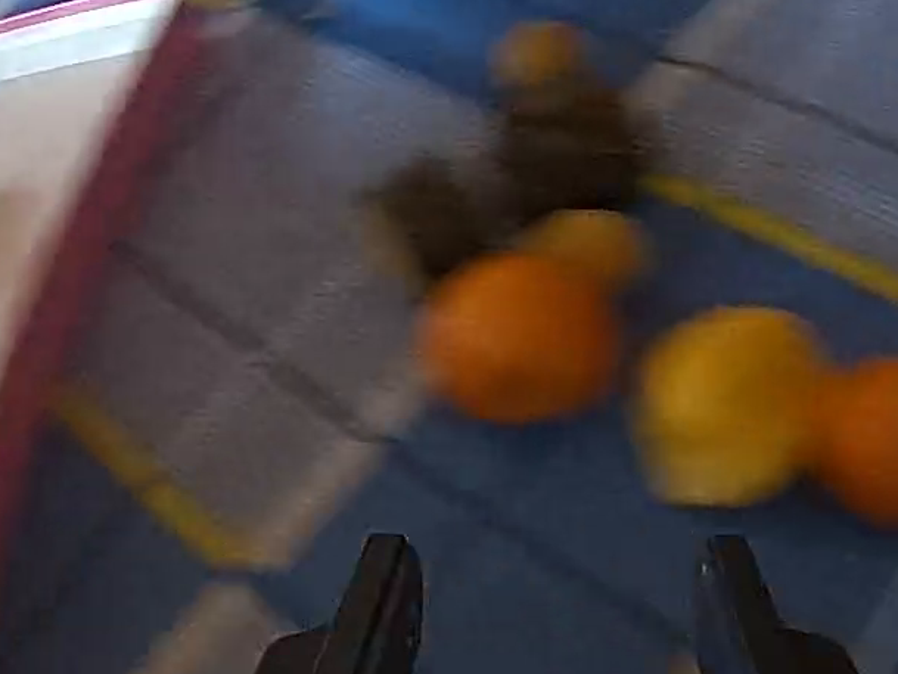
Width of the yellow fruit greater than 0.08 m?
a) Yes
b) No
b
Which of these is closer to the viewer: the tray or the yellow fruit?
a) the yellow fruit
b) the tray
a
For the log: distance between the tray seen at x=44, y=306 and the yellow fruit seen at x=730, y=409?
a) 0.191 m
b) 0.110 m
a
